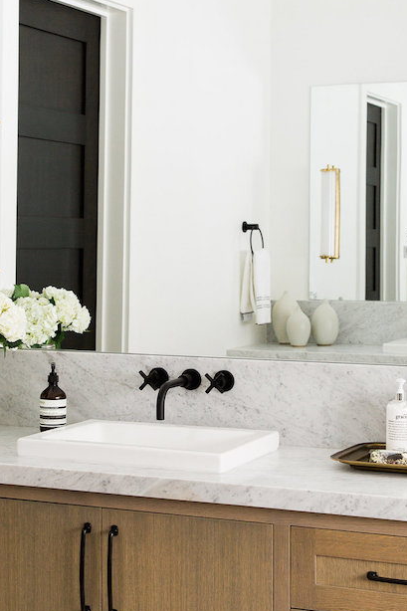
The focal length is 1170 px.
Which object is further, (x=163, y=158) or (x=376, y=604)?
(x=163, y=158)

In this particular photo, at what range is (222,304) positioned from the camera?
2.98m

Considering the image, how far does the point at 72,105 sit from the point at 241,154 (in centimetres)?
50

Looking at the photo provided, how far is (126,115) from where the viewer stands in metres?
3.07

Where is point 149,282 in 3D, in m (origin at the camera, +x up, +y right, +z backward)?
(0.06, -0.14, -3.08)

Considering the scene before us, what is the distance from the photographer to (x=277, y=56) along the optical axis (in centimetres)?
290

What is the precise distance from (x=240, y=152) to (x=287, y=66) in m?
0.25

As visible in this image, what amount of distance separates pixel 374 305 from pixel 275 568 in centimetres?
73

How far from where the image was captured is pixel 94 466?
8.54 ft

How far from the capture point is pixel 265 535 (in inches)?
95.0

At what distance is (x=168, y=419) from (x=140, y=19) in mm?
1045

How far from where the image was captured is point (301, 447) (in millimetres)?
2877

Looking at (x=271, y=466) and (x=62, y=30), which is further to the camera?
(x=62, y=30)

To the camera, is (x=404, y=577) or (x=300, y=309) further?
(x=300, y=309)

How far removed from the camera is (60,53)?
3112mm

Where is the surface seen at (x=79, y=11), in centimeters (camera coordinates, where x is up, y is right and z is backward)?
(79, -33, -309)

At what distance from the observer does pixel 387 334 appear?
2835 millimetres

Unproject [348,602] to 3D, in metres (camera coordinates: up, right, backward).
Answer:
(-0.58, 0.28, -2.35)

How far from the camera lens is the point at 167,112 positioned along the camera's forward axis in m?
3.04

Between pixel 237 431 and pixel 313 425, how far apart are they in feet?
0.61

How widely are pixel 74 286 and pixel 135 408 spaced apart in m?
0.37
